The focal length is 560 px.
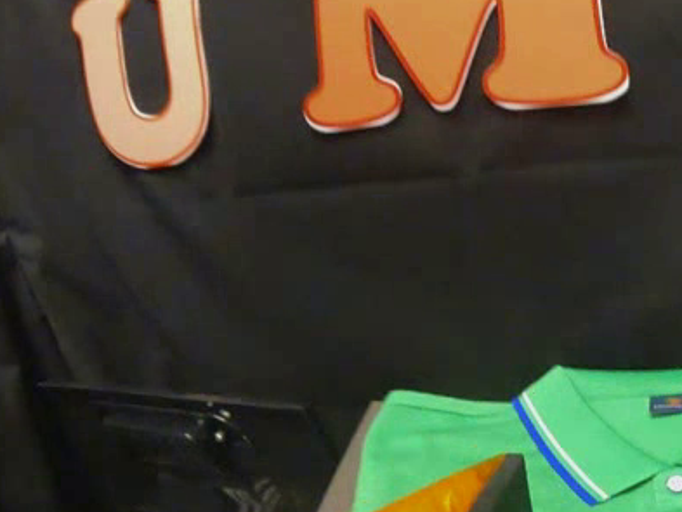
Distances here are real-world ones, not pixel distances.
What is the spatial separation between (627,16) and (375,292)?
19.48 inches

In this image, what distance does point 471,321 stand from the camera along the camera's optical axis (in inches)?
28.28

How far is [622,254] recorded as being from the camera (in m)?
0.60

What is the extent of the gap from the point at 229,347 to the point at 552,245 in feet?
1.86

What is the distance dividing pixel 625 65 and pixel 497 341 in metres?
0.43

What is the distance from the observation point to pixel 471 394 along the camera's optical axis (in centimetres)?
77.4

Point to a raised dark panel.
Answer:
(184,455)

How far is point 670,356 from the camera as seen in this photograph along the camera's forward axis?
64.1cm

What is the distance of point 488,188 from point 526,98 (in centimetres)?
12.8

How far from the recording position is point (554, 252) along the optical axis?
634mm

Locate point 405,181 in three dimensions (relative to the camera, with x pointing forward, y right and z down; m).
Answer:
(0.662, 0.076, -0.100)

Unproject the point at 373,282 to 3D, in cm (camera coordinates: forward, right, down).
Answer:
(74.3, 4.4, 3.8)

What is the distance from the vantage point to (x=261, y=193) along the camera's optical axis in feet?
2.45

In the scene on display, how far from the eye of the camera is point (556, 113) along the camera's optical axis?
561 millimetres

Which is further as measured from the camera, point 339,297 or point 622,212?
point 339,297

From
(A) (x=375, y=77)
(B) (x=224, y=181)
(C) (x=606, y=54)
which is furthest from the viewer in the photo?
(B) (x=224, y=181)

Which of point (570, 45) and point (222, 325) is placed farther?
point (222, 325)

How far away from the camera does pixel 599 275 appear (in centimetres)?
62.5
